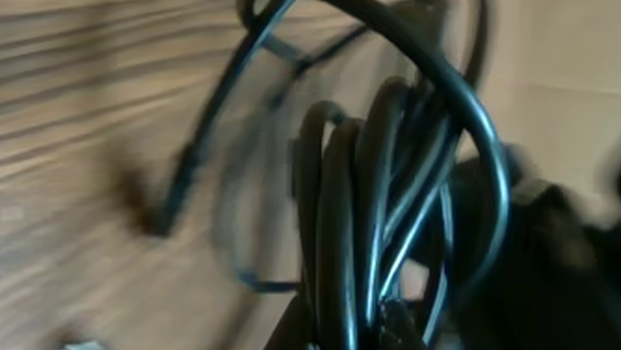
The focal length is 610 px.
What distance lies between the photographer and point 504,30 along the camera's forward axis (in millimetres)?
749

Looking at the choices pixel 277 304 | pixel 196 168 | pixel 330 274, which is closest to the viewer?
pixel 330 274

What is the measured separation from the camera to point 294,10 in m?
0.27

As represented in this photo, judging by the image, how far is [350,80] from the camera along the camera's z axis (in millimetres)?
341

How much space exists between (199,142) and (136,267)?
49 mm

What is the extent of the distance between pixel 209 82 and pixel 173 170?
0.04 m

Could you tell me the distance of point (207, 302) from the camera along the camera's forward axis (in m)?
0.26

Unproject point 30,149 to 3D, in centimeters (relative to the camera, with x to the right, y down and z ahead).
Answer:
(-7.4, -0.7, 16.7)

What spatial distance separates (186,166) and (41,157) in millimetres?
62

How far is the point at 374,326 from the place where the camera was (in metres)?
0.09

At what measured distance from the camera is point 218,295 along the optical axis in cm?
26.3

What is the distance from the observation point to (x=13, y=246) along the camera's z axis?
0.17 metres

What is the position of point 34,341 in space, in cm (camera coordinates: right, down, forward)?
(-7.7, 4.6, 18.2)

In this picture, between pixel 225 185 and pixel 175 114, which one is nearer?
pixel 175 114

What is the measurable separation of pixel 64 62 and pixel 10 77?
1.6 cm

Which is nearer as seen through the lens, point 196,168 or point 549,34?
point 196,168

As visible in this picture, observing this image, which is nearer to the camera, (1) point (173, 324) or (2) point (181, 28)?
(2) point (181, 28)

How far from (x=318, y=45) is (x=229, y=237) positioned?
106 millimetres

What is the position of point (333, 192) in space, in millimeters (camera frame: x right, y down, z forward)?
(4, 3, 94)

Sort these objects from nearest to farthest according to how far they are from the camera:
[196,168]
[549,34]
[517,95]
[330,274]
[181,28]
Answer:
[330,274] → [181,28] → [196,168] → [549,34] → [517,95]

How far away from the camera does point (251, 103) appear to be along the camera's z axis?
0.26 m

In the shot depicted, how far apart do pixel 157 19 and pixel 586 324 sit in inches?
7.03

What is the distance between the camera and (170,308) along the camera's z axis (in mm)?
236
